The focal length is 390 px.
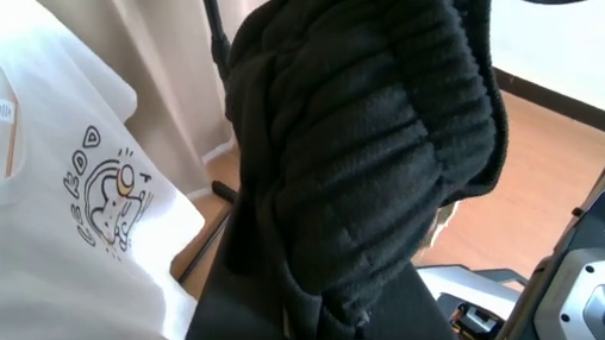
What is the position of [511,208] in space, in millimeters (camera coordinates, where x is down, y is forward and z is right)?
(135, 1407, 723)

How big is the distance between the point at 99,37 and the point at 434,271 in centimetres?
93.5

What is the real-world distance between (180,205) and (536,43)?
1.334m

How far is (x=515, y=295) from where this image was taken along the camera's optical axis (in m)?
0.991

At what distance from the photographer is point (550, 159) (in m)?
1.493

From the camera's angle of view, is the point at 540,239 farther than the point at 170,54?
Yes

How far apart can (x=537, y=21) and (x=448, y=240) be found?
794mm

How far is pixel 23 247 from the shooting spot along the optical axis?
317mm

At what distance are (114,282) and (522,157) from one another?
1.482 metres

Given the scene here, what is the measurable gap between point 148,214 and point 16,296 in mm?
439

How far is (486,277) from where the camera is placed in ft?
3.355

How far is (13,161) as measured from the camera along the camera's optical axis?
0.341m

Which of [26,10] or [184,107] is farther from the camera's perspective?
[184,107]

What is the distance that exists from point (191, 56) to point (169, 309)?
0.669m

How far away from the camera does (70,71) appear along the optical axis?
0.524 m

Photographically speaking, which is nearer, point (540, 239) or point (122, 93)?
point (122, 93)

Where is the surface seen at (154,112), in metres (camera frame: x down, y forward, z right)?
(-0.144, 0.941, -0.369)

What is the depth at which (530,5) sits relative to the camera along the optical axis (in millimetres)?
1336

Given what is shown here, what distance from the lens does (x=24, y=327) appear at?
29.2cm

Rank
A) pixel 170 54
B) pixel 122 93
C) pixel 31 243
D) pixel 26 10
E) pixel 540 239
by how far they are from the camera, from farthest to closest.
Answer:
pixel 540 239, pixel 170 54, pixel 122 93, pixel 26 10, pixel 31 243

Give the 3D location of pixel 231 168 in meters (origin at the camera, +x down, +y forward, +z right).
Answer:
(-0.007, 1.437, -0.265)

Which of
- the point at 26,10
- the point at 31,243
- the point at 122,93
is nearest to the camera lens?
the point at 31,243

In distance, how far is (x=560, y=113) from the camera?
5.158 feet
